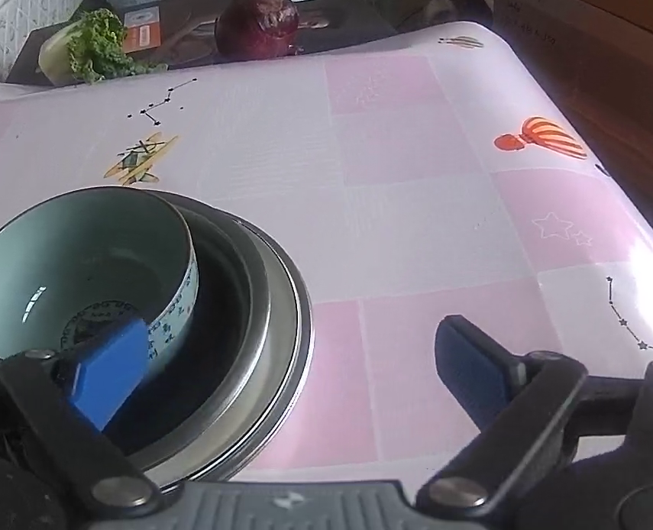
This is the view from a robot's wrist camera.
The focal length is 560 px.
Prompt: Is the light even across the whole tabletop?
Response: No, there is a bright glare on the tablecloth at the right edge.

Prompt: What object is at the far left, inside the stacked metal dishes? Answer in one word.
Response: Bowl

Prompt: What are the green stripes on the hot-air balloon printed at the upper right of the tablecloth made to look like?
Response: The stripes on that balloon are orange rather than green.

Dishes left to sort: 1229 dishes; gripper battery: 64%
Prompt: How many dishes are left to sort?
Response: There are 1229 dishes left to sort.

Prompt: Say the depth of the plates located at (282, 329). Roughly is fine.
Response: 241 mm

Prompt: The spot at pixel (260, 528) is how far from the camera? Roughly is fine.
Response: 55 mm

